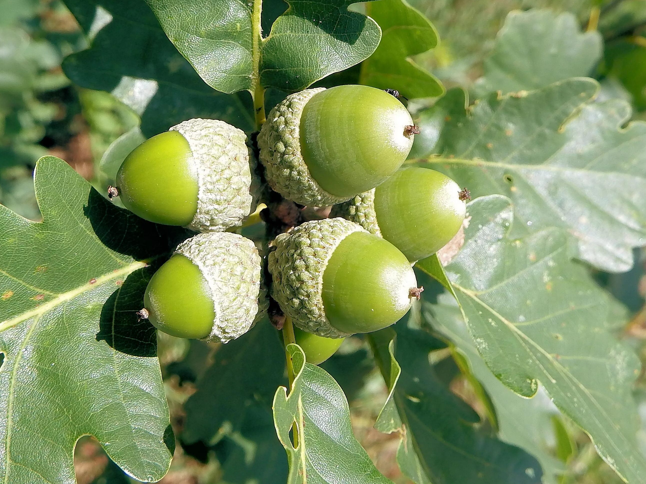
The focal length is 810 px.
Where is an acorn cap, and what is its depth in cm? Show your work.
Position in the image: (291, 154)
Opposite edges: (279, 104), (303, 204)
Span in pixels = sqrt((303 - 279)^2 + (204 - 104)^2) = 103 px
Actual span ≈ 1.8 cm
Depth = focal length * actual span / span in pixels = 810 * 1.8 / 103 = 14.2 cm
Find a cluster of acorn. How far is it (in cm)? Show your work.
Position in the image: (310, 252)
Opposite edges: (112, 196), (466, 193)
Span in pixels = sqrt((466 - 112)^2 + (196 - 193)^2) = 354 px
Actual span ≈ 6.1 cm
Depth = focal length * actual span / span in pixels = 810 * 6.1 / 354 = 14.0 cm
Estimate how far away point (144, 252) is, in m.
0.15
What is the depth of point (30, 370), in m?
0.14
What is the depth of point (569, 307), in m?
0.17
